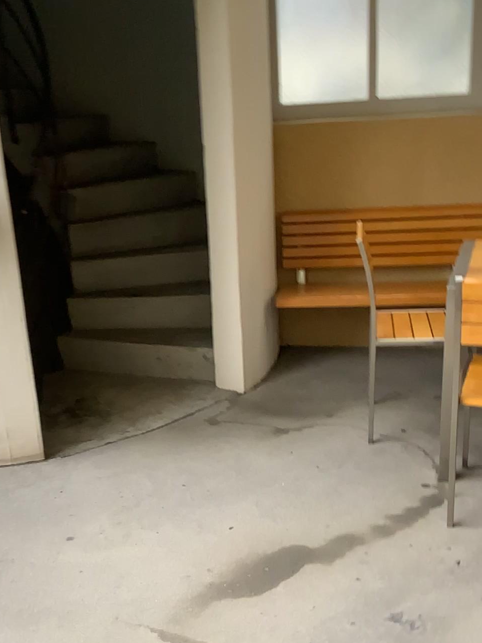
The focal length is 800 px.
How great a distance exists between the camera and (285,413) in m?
3.60

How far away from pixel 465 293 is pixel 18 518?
1.70 meters

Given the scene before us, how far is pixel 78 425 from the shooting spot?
3.60 meters

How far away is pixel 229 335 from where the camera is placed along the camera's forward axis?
12.7 feet

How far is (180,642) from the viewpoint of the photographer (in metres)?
2.11

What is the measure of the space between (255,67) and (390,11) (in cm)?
79

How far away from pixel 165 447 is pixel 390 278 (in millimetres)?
1655

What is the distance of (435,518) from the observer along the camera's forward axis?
105 inches

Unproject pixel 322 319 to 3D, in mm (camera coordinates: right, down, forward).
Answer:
(463, -8, 4546)

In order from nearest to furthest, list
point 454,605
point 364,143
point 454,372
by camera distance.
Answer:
point 454,605 → point 454,372 → point 364,143

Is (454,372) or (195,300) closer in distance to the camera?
(454,372)

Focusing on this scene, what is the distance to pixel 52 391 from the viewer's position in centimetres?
404

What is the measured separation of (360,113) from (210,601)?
2.85 m

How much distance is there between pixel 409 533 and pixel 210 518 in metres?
0.67

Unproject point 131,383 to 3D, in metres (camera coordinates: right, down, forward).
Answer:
(-0.57, 0.32, 4.09)

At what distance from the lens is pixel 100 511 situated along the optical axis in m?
2.82

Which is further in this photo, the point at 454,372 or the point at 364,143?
the point at 364,143

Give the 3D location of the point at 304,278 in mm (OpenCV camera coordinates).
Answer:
(341, -231, 4345)

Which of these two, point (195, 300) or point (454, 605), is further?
point (195, 300)

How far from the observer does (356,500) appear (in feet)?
9.20

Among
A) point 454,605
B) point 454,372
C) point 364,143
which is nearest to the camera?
point 454,605

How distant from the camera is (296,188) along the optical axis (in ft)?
14.3

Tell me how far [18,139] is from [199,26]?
1273 millimetres
